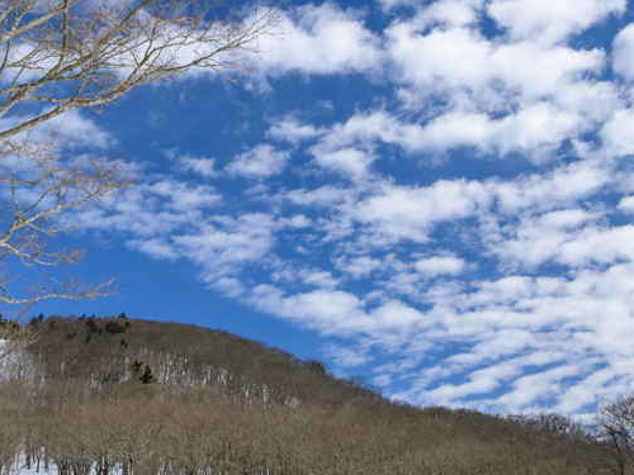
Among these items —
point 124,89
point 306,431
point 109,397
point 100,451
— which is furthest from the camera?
point 109,397

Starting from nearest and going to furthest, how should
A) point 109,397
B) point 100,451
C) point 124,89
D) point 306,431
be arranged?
1. point 124,89
2. point 100,451
3. point 306,431
4. point 109,397

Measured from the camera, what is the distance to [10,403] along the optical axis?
2413 inches

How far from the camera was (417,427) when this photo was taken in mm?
70459

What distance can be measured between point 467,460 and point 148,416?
24.6 metres

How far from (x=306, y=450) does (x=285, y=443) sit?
422cm

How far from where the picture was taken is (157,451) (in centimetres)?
4020

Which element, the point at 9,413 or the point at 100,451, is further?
the point at 9,413

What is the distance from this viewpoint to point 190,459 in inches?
1709

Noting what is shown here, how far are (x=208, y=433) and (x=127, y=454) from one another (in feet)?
26.5

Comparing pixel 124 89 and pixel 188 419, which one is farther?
pixel 188 419

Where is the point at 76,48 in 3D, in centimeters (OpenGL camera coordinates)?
(-226, 178, -543)

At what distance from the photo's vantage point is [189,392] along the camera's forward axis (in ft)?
253

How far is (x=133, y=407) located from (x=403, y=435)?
24.5 m

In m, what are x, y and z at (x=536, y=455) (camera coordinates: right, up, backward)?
(17.01, -17.58, -55.43)

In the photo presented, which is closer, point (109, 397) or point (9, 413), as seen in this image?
point (9, 413)

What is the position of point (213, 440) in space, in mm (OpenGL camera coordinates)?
(-8602, -16379, -49740)

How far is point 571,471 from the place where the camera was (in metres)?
47.3

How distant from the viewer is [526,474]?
41708 mm

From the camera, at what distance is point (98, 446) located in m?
45.0

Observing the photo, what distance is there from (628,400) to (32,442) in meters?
48.2

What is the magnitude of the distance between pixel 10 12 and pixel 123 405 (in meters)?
53.4

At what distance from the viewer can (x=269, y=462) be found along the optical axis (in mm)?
52679
